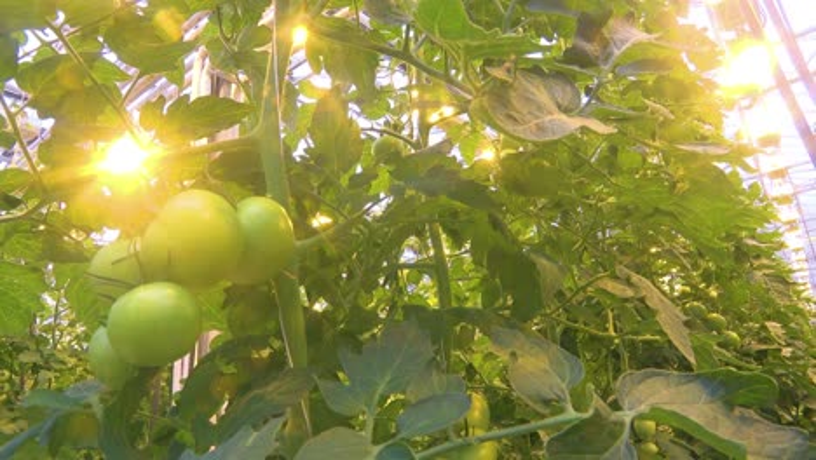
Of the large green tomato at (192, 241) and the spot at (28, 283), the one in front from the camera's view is the large green tomato at (192, 241).
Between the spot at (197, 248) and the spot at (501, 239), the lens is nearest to the spot at (197, 248).
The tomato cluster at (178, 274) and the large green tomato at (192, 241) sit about 3.5 cm from each other.
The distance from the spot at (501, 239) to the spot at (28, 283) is 46.4 cm.
